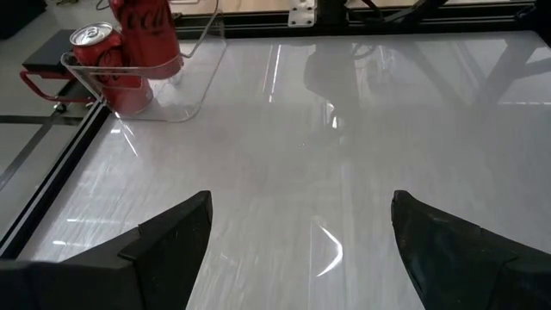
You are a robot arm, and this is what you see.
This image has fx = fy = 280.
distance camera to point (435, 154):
36.3 centimeters
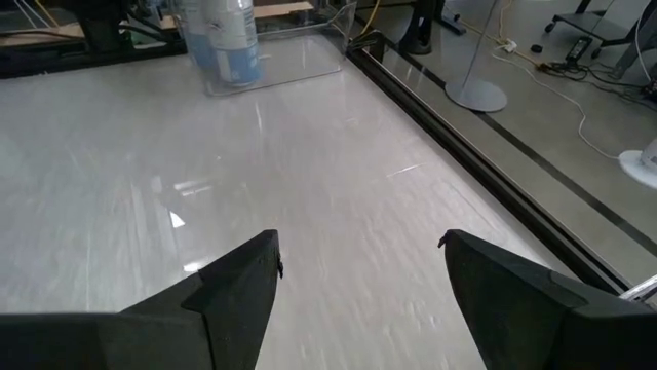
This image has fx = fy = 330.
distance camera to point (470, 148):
41.2 centimeters
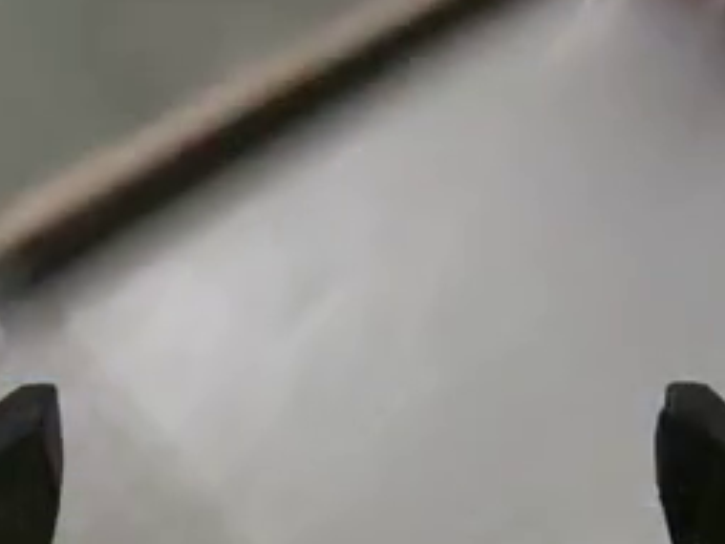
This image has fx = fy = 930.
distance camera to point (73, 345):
39.4 centimeters
